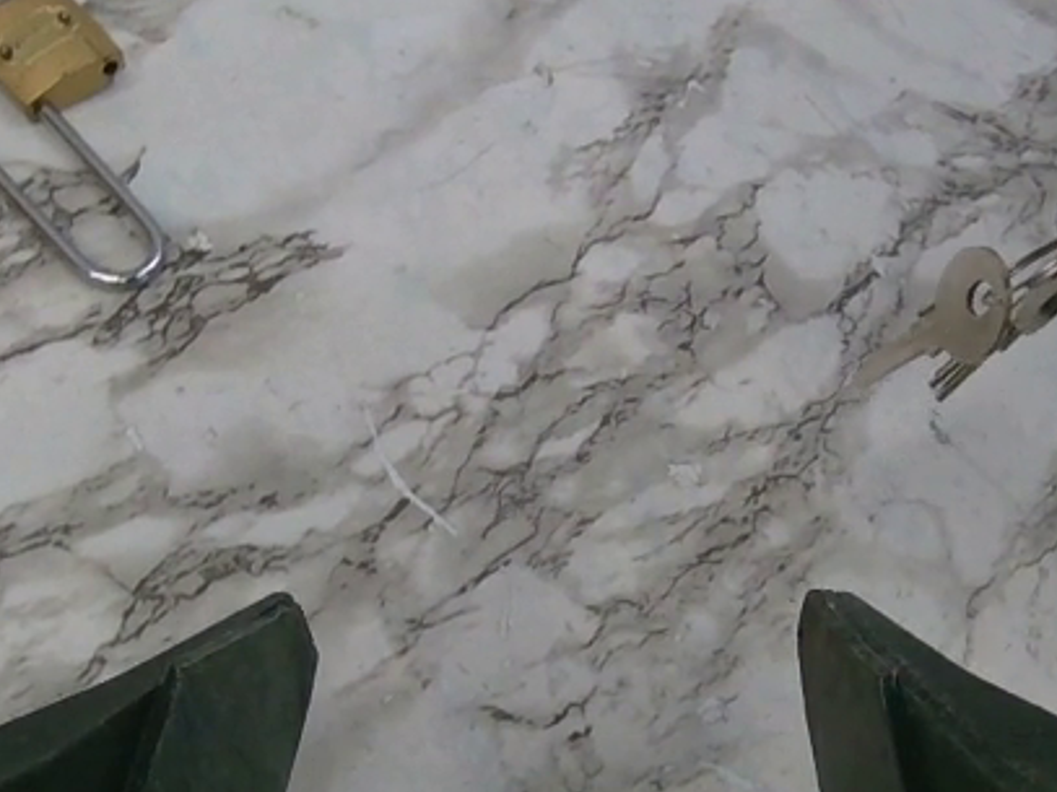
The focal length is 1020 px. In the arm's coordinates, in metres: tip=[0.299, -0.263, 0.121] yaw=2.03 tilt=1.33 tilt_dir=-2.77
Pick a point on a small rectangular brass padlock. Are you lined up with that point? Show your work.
Small rectangular brass padlock: pixel (35, 40)
Spot straight below the gripper: (412, 751)
Gap right in the image ≈ -0.114 m
Gap up in the image ≈ 0.170 m
Image right, in the arm's axes = (cos(yaw), sin(yaw)) = (cos(2.03), sin(2.03)) = (-0.443, 0.896)
Image up, in the arm's axes = (-sin(yaw), cos(yaw)) = (-0.896, -0.443)
Move = gap right × image right + gap up × image up = -0.114 × (-0.443, 0.896) + 0.170 × (-0.896, -0.443) = (-0.102, -0.177) m
Target = tip + move = (0.299, -0.263) + (-0.102, -0.177) = (0.197, -0.440) m
Length of the move = √((-0.102)² + (-0.177)²) = 0.204 m
Lined up (within 0.02 m)? 0.204 ≥ 0.02, so no
